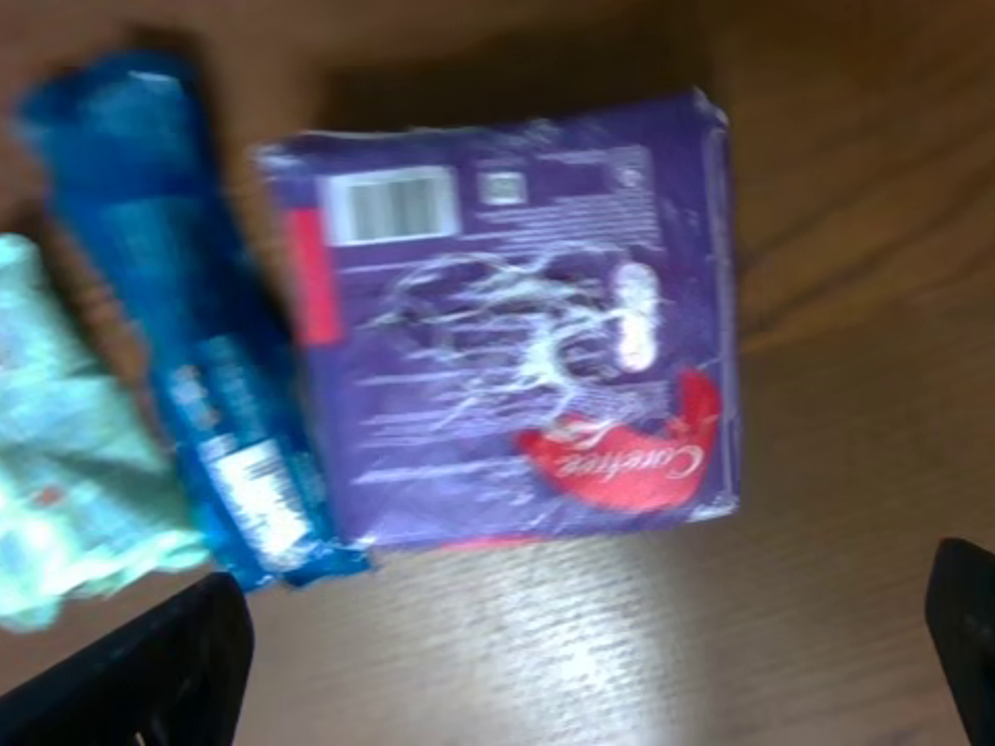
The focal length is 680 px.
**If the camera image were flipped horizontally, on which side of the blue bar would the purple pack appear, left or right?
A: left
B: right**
A

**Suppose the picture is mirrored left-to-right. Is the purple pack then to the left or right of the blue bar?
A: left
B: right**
A

